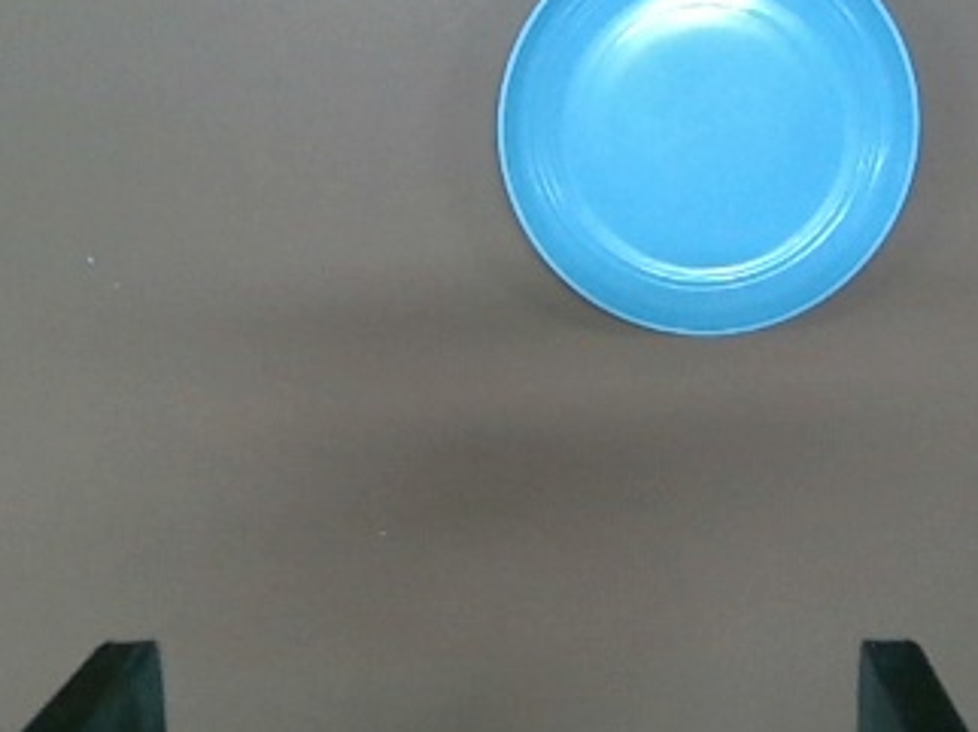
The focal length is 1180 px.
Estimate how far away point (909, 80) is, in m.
0.541
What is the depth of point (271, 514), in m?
0.606
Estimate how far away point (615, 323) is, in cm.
59.1
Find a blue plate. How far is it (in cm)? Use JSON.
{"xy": [712, 89], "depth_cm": 56.7}
